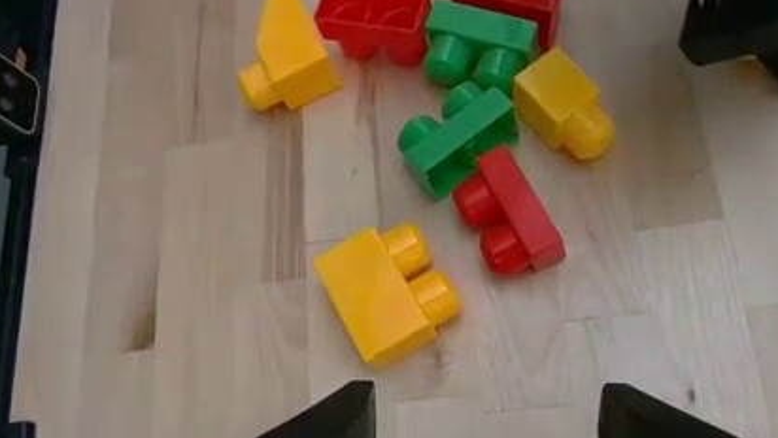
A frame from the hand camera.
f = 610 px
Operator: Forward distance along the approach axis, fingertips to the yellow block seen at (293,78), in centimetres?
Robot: 28.9 centimetres
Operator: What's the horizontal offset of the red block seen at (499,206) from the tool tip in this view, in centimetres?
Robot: 2.2 centimetres to the right
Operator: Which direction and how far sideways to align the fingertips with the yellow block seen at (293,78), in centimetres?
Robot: 9.7 centimetres to the left
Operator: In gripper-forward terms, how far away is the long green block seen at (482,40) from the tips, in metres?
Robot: 0.278 metres
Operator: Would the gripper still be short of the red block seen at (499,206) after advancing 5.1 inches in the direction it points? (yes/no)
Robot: Yes
